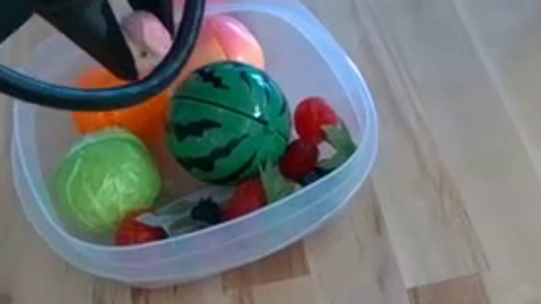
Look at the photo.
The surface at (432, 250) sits thirty-two centimetres from the camera.
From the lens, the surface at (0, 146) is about forty centimetres away.
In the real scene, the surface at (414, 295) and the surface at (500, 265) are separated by five centimetres, point to point.
